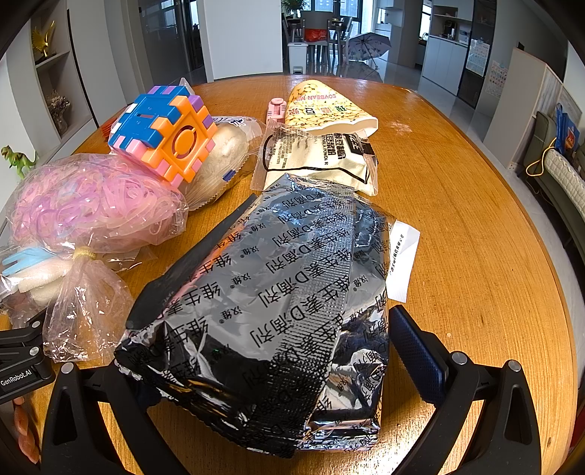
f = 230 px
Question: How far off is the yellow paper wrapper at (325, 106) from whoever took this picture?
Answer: 21.9 cm

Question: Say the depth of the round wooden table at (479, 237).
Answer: 14.4 cm

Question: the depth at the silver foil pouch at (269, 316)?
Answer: 6.4 cm

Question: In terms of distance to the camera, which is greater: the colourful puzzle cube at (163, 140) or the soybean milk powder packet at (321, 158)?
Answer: the soybean milk powder packet

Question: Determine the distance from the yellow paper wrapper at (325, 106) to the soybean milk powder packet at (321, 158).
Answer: 12.0 cm

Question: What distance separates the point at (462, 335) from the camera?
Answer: 10.0 cm

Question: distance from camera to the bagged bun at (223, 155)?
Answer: 13.8 cm

